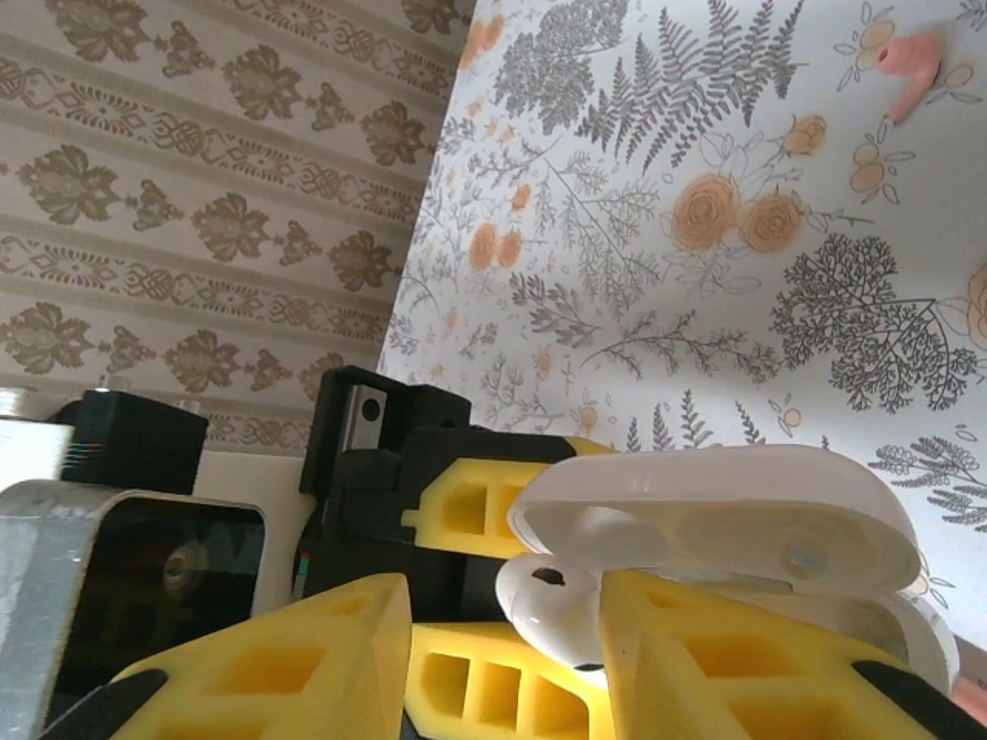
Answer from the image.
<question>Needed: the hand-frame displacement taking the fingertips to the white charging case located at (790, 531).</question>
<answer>3.8 cm to the right, 1.8 cm up and 0.6 cm back from the fingertips.</answer>
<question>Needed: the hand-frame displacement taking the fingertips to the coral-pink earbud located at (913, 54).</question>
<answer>15.5 cm to the right, 8.4 cm up and 18.0 cm forward from the fingertips.</answer>
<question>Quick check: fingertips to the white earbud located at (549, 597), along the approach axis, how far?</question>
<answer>The white earbud located at (549, 597) is 0.5 cm ahead.</answer>
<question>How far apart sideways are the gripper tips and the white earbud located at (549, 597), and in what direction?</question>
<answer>I'd say 0.8 cm to the right.</answer>
